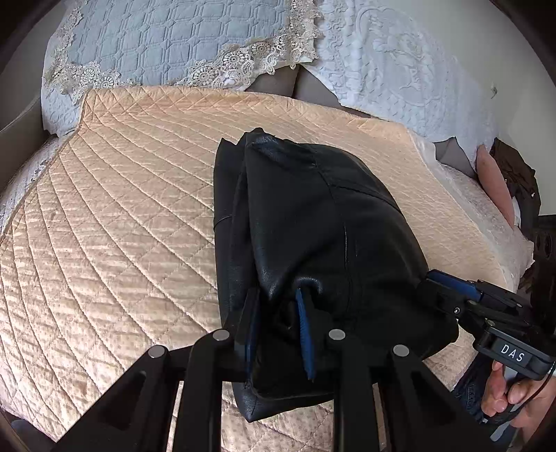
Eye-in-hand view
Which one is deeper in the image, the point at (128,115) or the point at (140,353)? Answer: the point at (128,115)
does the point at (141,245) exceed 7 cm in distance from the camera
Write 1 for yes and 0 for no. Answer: 1
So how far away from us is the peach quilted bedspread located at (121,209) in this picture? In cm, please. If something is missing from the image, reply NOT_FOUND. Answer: 17.4 cm
